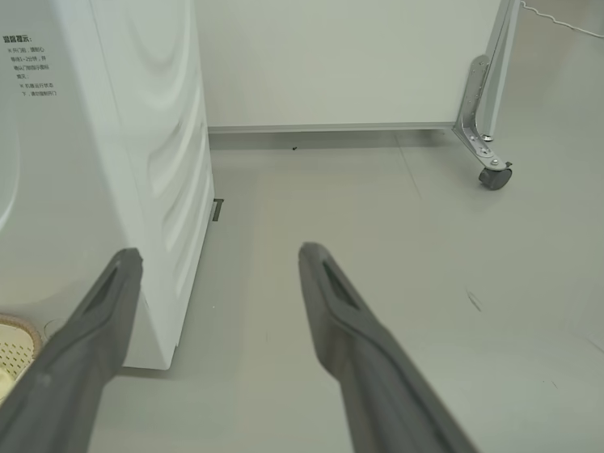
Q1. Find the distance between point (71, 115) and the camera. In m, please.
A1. 0.286

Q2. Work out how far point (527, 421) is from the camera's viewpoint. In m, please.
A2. 0.563

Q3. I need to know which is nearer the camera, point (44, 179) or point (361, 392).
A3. point (361, 392)

